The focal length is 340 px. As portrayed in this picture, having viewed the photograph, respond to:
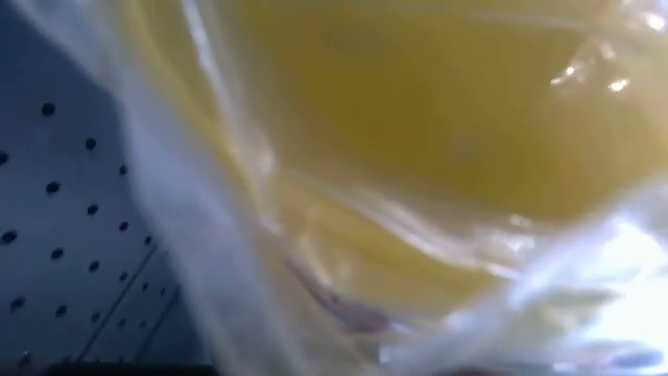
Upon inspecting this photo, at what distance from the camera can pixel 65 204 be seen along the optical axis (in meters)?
0.158

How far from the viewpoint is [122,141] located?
0.572 feet

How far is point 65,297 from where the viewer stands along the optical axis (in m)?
0.174

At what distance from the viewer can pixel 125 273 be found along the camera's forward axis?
0.684 feet

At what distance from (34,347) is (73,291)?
0.095 feet

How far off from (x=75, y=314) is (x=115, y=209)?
6.1 centimetres

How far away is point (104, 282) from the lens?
19.5 centimetres

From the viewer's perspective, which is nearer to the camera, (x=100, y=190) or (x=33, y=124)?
(x=33, y=124)

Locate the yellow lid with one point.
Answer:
(419, 124)

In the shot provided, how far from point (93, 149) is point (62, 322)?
0.309ft

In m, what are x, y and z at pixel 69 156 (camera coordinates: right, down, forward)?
(-0.119, -0.017, 0.152)

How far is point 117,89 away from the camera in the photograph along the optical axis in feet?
0.513

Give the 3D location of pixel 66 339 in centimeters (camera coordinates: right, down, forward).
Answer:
(-14.6, 7.9, 18.4)

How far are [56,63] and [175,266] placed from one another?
15.5 centimetres

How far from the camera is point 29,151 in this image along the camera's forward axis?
0.451 ft

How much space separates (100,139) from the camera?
0.535 ft

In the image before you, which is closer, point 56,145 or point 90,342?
point 56,145
